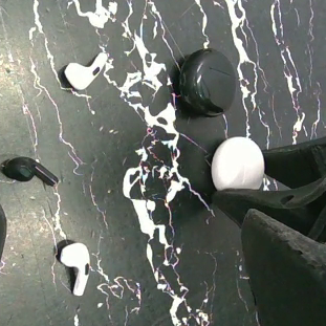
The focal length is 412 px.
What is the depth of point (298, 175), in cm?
31.4
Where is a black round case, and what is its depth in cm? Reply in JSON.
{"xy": [205, 81], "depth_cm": 28.6}
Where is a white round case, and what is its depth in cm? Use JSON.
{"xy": [237, 165], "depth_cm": 31.0}
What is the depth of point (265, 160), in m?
0.328
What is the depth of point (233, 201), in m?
0.293
